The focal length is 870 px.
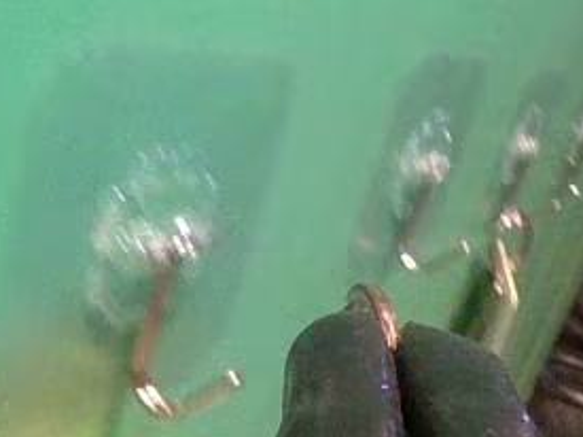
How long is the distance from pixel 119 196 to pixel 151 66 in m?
0.02

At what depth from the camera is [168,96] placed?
112 mm

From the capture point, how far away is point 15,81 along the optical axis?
0.299 feet

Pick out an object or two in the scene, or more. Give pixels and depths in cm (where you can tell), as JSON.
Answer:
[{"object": "hook", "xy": [151, 334], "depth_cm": 12.4}, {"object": "ring", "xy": [369, 298]}]

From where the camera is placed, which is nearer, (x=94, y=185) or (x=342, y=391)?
(x=342, y=391)

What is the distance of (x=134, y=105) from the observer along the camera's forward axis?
108 millimetres

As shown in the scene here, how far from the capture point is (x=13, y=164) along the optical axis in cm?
9.5

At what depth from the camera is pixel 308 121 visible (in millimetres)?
146

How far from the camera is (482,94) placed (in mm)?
230

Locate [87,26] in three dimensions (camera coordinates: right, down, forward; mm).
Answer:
(-22, -21, 97)

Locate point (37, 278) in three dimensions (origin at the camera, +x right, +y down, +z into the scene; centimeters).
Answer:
(-3.1, 0.7, 10.5)

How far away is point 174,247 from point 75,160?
0.03 meters

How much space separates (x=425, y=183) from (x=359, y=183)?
0.145 feet

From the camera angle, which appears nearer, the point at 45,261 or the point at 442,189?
the point at 45,261

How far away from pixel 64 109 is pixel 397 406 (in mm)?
50

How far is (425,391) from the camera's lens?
0.08m

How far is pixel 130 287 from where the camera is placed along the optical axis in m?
0.12

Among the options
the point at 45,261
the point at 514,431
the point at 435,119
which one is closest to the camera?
the point at 514,431
